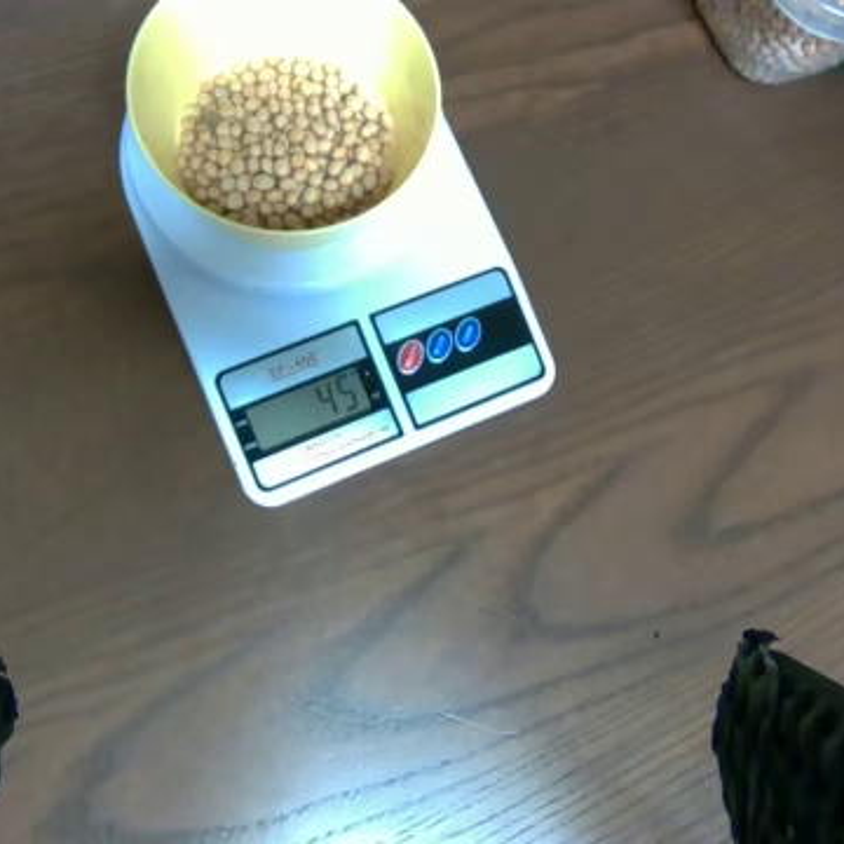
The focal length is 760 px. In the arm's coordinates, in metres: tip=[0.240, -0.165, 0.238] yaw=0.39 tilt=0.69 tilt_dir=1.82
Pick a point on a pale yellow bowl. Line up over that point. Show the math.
Pale yellow bowl: pixel (207, 38)
Where the gripper would land: (303, 622)
Offset right in the picture ≈ -0.050 m
Offset up in the picture ≈ 0.234 m
Picture right, in the arm's axes = (cos(yaw), sin(yaw)) = (cos(0.39), sin(0.39)) = (0.925, 0.380)
Picture up, in the arm's axes = (-sin(yaw), cos(yaw)) = (-0.380, 0.925)
Move = offset right * picture right + offset up * picture up = -0.050 * (0.925, 0.380) + 0.234 * (-0.380, 0.925) = (-0.135, 0.197) m
New position = tip + move = (0.240, -0.165) + (-0.135, 0.197) = (0.105, 0.032) m
Distance to move = sqrt((-0.135)^2 + 0.197^2) = 0.239 m
Lined up before the move (within 0.02 m)? 0.239 >= 0.02, so no
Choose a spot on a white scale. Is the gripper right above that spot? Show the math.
White scale: pixel (369, 343)
Where the gripper would land: (303, 622)
Offset right in the picture ≈ 0.024 m
Offset up in the picture ≈ 0.120 m
Picture right, in the arm's axes = (cos(yaw), sin(yaw)) = (cos(0.39), sin(0.39)) = (0.925, 0.380)
Picture up, in the arm's axes = (-sin(yaw), cos(yaw)) = (-0.380, 0.925)
Move = offset right * picture right + offset up * picture up = 0.024 * (0.925, 0.380) + 0.120 * (-0.380, 0.925) = (-0.023, 0.120) m
New position = tip + move = (0.240, -0.165) + (-0.023, 0.120) = (0.217, -0.045) m
Distance to move = sqrt((-0.023)^2 + 0.120^2) = 0.122 m
Lined up (within 0.02 m)? 0.122 >= 0.02, so no
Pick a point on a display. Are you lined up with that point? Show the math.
Display: pixel (331, 399)
Where the gripper would land: (303, 622)
Offset right in the picture ≈ 0.009 m
Offset up in the picture ≈ 0.095 m
Picture right, in the arm's axes = (cos(yaw), sin(yaw)) = (cos(0.39), sin(0.39)) = (0.925, 0.380)
Picture up, in the arm's axes = (-sin(yaw), cos(yaw)) = (-0.380, 0.925)
Move = offset right * picture right + offset up * picture up = 0.009 * (0.925, 0.380) + 0.095 * (-0.380, 0.925) = (-0.028, 0.091) m
New position = tip + move = (0.240, -0.165) + (-0.028, 0.091) = (0.212, -0.074) m
Distance to move = sqrt((-0.028)^2 + 0.091^2) = 0.095 m
Lined up (within 0.02 m)? 0.095 >= 0.02, so no
